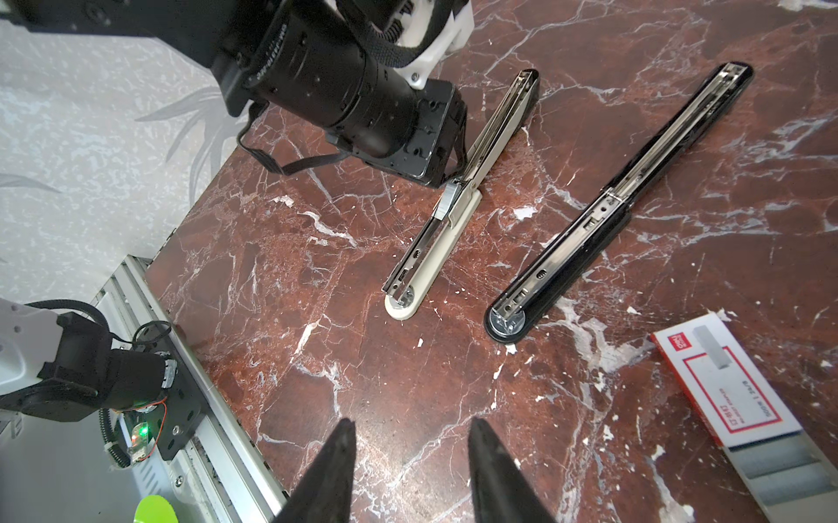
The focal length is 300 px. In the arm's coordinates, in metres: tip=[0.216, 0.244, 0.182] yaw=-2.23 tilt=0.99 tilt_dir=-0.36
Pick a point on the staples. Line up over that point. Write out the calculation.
Staples: pixel (726, 389)
Where the gripper would land: (491, 423)
Error right in the image ~ 0.149 m
Error up in the image ~ 0.018 m
Image right, in the arm's axes = (cos(yaw), sin(yaw)) = (cos(-2.23), sin(-2.23)) = (-0.612, -0.790)
Image up, in the arm's axes = (-sin(yaw), cos(yaw)) = (0.790, -0.612)
Move = error right * image right + error up * image up = 0.149 * (-0.612, -0.790) + 0.018 * (0.790, -0.612) = (-0.077, -0.129) m
Goal = tip + move = (0.216, 0.244) + (-0.077, -0.129) = (0.139, 0.115) m
Distance to move = sqrt((-0.077)**2 + (-0.129)**2) = 0.150 m
Lined up already (within 0.02 m)? 0.150 >= 0.02, so no
